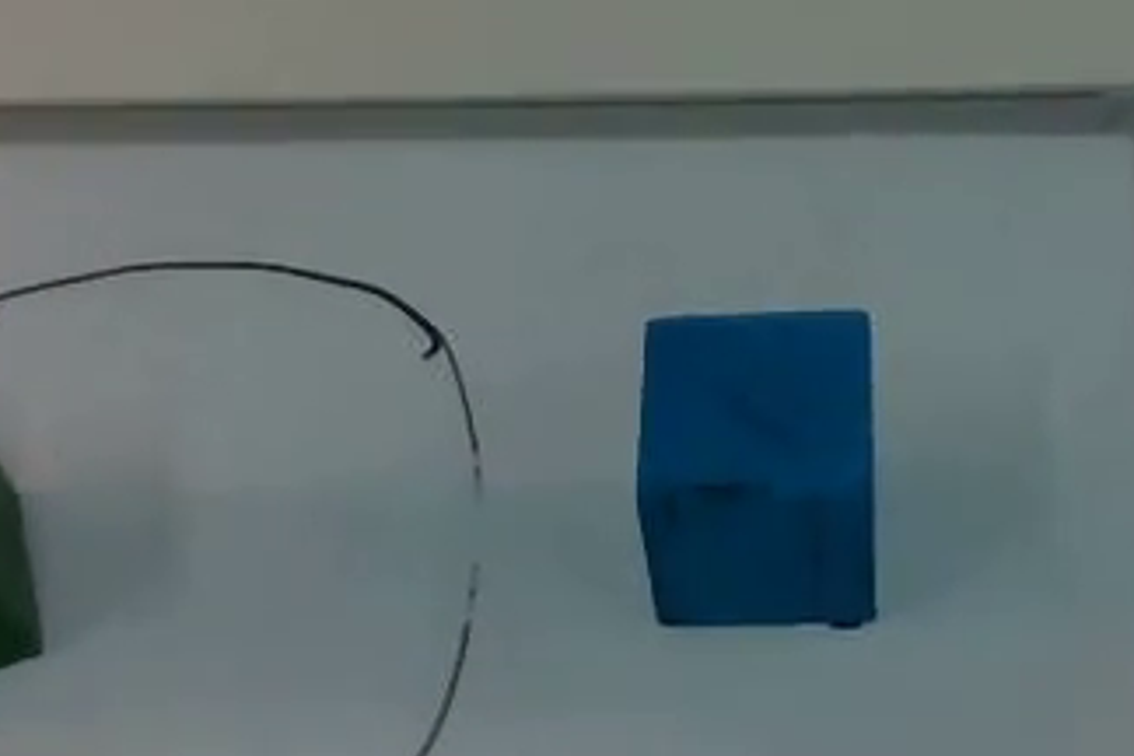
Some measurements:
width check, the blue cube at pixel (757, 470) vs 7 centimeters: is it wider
nope
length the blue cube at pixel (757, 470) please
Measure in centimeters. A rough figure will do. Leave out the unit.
7
